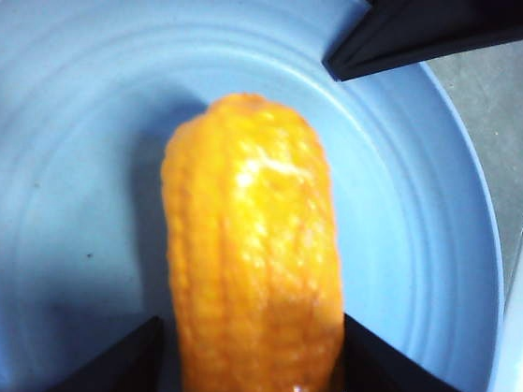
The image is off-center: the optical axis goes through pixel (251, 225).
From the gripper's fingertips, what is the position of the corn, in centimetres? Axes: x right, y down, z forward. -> (0.0, -1.7, -2.4)
